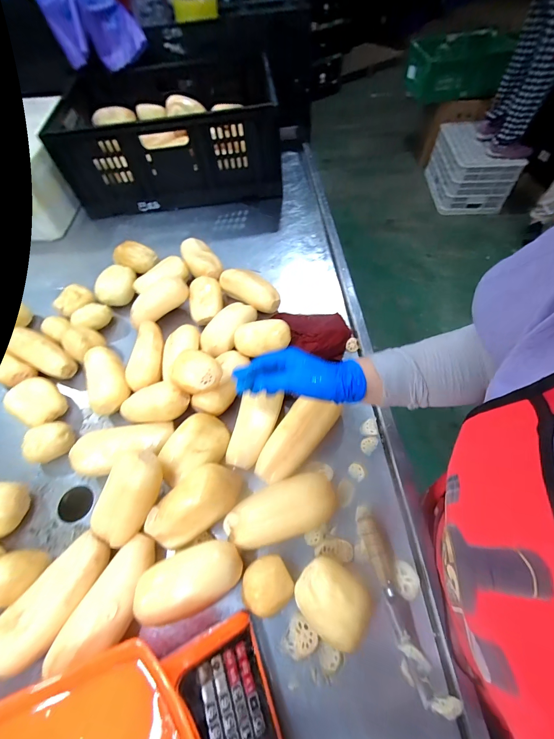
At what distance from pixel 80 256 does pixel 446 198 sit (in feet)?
7.648

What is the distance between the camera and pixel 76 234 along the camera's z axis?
0.912 meters

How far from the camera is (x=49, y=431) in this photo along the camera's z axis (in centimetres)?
53.6

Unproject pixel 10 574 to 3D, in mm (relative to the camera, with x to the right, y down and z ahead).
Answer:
(-360, 277, 410)

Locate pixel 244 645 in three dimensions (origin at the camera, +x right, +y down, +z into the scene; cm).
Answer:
(-4.1, 34.1, 37.4)

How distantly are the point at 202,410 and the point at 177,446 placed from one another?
0.250ft

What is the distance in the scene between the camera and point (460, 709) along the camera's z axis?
343 millimetres

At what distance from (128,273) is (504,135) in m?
2.548

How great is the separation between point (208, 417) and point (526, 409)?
1.400ft

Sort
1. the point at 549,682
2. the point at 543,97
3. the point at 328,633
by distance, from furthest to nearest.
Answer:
the point at 543,97 > the point at 328,633 > the point at 549,682

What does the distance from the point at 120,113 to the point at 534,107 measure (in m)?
2.328

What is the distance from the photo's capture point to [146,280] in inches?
27.48

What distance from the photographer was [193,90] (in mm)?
1017

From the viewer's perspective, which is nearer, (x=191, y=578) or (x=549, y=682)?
(x=549, y=682)

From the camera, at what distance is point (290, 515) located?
418mm

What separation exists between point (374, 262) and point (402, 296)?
0.998 ft

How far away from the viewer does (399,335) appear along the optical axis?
66.76 inches

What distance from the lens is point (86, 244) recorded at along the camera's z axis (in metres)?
0.886

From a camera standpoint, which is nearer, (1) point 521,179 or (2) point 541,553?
(2) point 541,553

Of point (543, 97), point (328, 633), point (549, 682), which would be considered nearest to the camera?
point (549, 682)

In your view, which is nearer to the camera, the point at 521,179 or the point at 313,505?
the point at 313,505

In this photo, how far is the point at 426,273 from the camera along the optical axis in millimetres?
1867

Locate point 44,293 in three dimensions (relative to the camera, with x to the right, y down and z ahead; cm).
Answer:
(-62.3, -20.4, 81.2)
